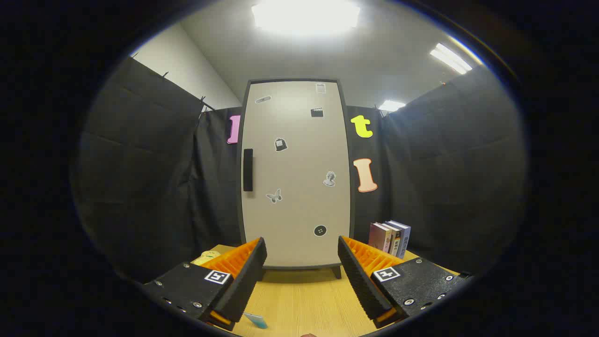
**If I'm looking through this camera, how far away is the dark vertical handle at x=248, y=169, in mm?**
420 mm

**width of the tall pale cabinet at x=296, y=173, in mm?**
321 mm

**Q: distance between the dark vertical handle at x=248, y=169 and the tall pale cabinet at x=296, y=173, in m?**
0.141 m

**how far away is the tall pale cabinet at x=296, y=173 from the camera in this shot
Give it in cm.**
44.4 cm

